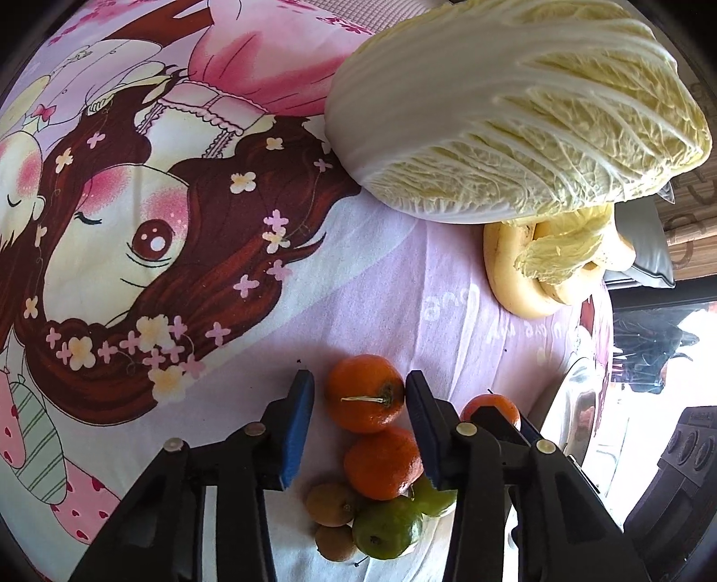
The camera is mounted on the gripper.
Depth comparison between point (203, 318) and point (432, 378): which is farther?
point (432, 378)
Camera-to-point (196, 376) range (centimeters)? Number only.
9.8
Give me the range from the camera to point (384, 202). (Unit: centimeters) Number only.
13.7
